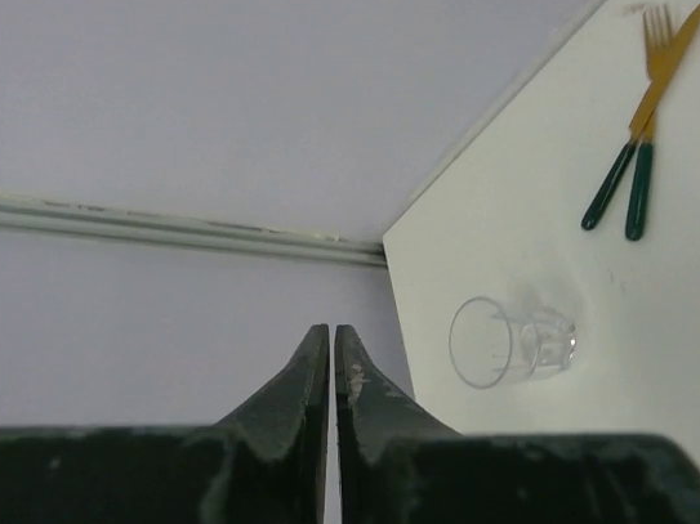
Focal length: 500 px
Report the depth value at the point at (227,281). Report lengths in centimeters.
69.8 centimeters
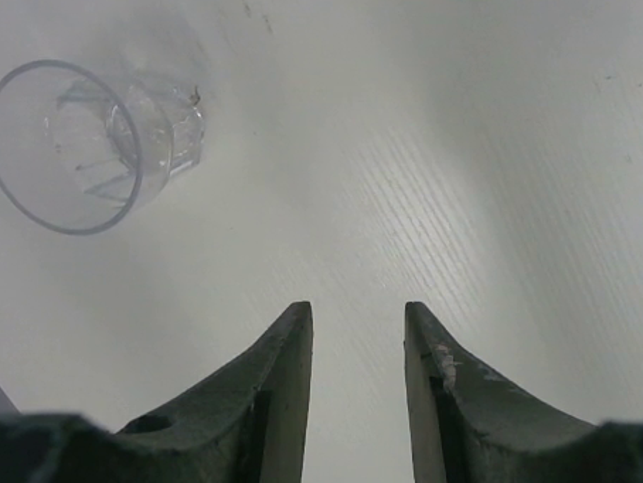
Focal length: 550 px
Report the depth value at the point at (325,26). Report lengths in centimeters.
30.9 centimeters
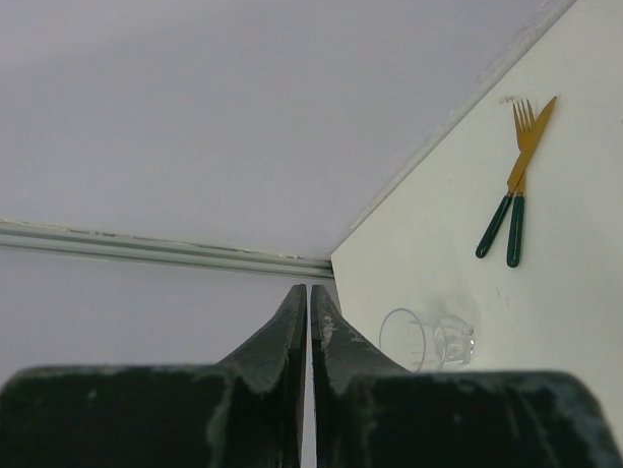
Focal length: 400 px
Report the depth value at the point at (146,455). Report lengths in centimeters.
3.0 centimeters
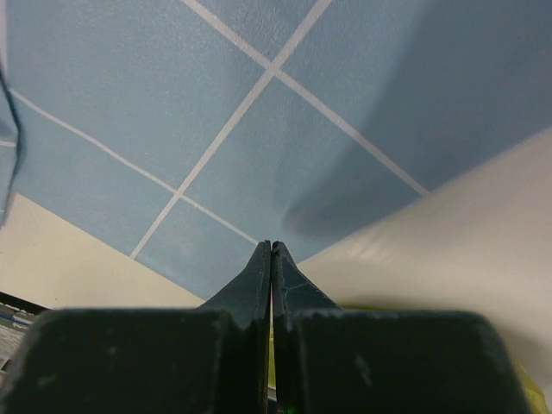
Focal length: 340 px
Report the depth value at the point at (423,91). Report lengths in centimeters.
9.6 centimeters
